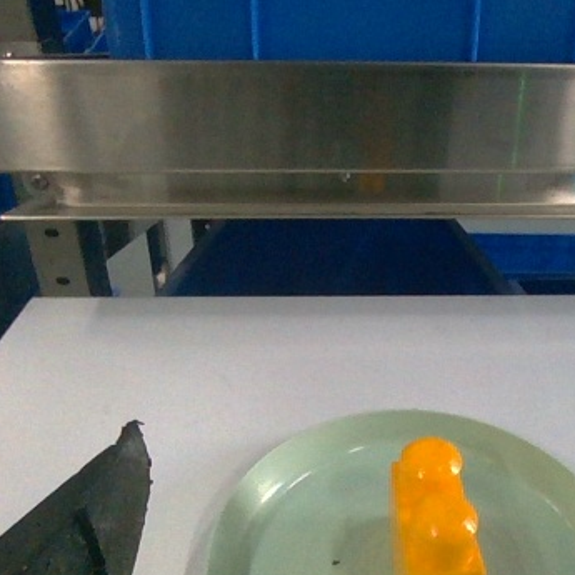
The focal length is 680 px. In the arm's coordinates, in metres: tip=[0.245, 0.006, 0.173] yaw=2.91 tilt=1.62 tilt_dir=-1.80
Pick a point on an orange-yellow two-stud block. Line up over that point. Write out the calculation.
Orange-yellow two-stud block: pixel (440, 537)
Going straight down, the gripper lands: below the image
Error right in the image ≈ 0.023 m
Error up in the image ≈ 0.110 m
Image right, in the arm's axes = (cos(yaw), sin(yaw)) = (cos(2.91), sin(2.91)) = (-0.973, 0.230)
Image up, in the arm's axes = (-sin(yaw), cos(yaw)) = (-0.230, -0.973)
Move = error right · image right + error up · image up = 0.023 · (-0.973, 0.230) + 0.110 · (-0.230, -0.973) = (-0.048, -0.102) m
Goal = tip + move = (0.245, 0.006) + (-0.048, -0.102) = (0.197, -0.096) m
Distance to move = √((-0.048)² + (-0.102)²) = 0.113 m
Lined up already (within 0.02 m)? 0.113 ≥ 0.02, so no
